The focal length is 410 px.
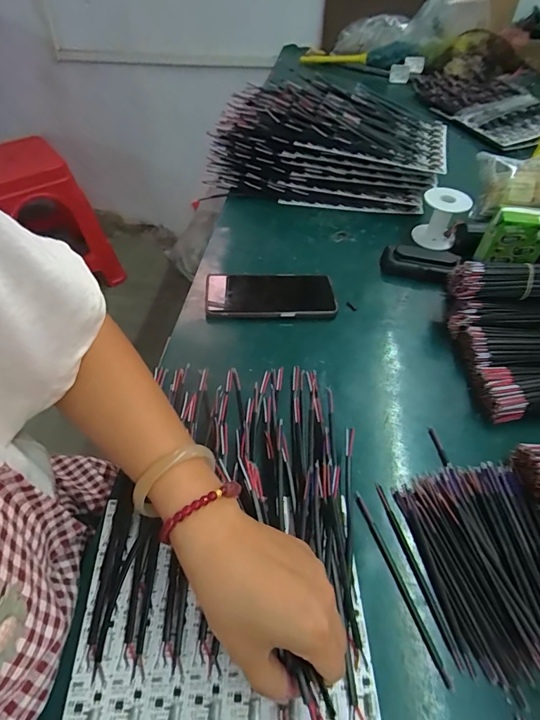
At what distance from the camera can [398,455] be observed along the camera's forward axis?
1.270ft

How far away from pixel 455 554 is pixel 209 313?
0.348m

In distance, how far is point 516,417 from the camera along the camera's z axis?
1.342ft

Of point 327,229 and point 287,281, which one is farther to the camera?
point 327,229

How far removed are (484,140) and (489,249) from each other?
1.340 ft

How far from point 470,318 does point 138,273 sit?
1.443m

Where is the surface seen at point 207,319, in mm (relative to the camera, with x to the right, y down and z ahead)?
(-75, -49, 495)

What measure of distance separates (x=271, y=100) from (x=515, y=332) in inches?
21.06

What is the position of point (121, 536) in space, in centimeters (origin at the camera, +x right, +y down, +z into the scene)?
(-12.1, 14.4, 33.1)

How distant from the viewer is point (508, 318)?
465 mm

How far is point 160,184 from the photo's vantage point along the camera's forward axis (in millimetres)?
1601

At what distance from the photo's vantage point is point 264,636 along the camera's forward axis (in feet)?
0.768

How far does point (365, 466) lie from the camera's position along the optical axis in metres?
0.381

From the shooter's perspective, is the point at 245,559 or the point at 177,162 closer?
the point at 245,559

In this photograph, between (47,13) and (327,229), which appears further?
(47,13)

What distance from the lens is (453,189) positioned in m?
0.579

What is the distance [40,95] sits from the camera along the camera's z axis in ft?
4.649

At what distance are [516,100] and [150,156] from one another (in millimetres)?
1196

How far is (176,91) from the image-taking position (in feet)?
4.255

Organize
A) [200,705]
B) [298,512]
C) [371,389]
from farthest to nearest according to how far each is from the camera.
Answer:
[371,389] → [298,512] → [200,705]

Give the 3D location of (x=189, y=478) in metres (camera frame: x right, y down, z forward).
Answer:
(-0.053, 0.078, 0.268)

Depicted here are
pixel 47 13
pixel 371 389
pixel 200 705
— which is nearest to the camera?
pixel 200 705

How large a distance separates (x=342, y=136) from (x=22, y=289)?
22.24 inches
